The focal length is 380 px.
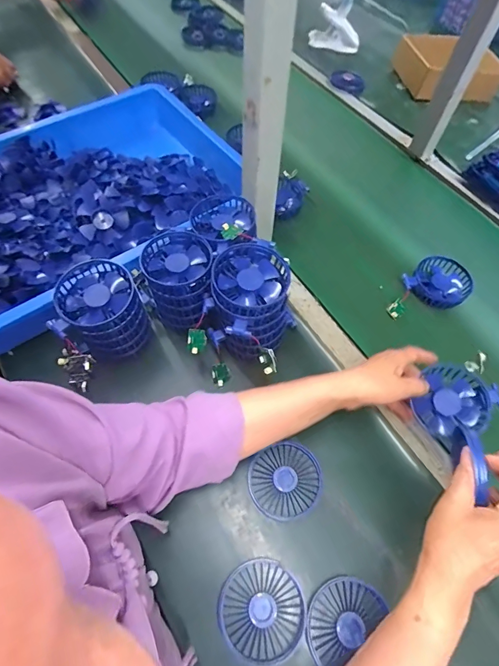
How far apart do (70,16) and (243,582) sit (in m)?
1.482

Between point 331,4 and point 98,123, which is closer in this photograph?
point 98,123

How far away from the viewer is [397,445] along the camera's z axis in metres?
0.502

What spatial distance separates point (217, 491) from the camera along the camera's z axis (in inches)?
18.38

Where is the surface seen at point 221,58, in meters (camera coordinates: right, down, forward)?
(-0.068, -0.664, 0.899)

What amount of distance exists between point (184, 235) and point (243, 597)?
0.430 metres

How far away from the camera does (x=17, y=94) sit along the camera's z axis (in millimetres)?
823

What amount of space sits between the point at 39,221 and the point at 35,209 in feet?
0.100

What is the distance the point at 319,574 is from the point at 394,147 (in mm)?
793

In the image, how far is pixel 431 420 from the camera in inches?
18.34

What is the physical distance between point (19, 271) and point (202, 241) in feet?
0.819

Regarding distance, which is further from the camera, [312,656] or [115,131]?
[115,131]

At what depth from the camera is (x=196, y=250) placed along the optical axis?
1.632 ft

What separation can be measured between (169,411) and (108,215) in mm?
339

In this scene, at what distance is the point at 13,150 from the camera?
2.037ft

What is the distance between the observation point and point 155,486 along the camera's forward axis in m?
0.366

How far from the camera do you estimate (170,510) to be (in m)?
0.467

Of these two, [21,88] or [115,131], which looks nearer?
[115,131]

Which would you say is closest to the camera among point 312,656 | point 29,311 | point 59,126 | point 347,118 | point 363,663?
point 363,663

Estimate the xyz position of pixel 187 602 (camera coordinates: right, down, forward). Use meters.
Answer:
(-0.067, 0.293, 0.423)

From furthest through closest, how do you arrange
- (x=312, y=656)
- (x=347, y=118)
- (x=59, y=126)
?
1. (x=347, y=118)
2. (x=59, y=126)
3. (x=312, y=656)

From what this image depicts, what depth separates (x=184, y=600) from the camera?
1.393 ft

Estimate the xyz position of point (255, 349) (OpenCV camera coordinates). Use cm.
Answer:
(0.9, 2.1, 49.8)
